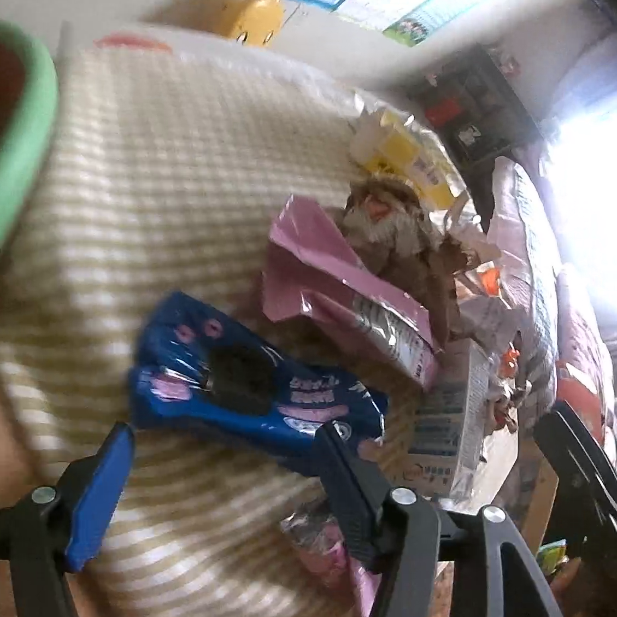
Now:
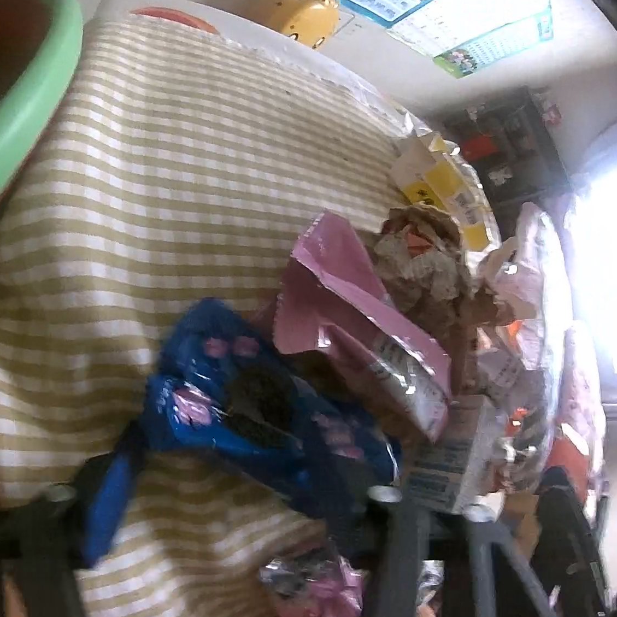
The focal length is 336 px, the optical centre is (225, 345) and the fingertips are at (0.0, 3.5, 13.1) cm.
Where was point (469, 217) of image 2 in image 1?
[431, 179]
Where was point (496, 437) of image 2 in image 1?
[490, 376]
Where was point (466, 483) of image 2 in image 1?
[467, 421]
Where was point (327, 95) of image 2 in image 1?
[280, 91]
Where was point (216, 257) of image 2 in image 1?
[204, 249]
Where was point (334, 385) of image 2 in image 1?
[321, 342]
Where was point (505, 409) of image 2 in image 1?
[493, 349]
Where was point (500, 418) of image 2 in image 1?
[491, 359]
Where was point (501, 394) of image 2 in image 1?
[488, 335]
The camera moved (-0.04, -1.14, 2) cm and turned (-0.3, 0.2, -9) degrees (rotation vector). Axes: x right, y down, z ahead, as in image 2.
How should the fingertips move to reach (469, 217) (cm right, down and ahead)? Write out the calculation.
Same point in image 1: (431, 179)
Lens distortion: too large to triangulate
Estimated depth ≈ 20.5 cm
Right of the camera ≈ 19.9 cm
Down from the camera ≈ -10.4 cm
Offset = (right, down, depth) − fingertips = (19.9, -10.4, 20.5) − (0.0, 3.5, 13.1) = (19.9, -13.9, 7.4) cm
Between the fingers? no
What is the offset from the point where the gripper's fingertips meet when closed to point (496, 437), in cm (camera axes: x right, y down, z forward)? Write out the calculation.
Same point in image 1: (490, 376)
Lens distortion: too large to triangulate
Estimated depth ≈ 17.5 cm
Right of the camera ≈ 19.4 cm
Down from the camera ≈ 6.6 cm
Offset = (right, down, depth) − fingertips = (19.4, 6.6, 17.5) − (0.0, 3.5, 13.1) = (19.4, 3.1, 4.4) cm
Between the fingers? no
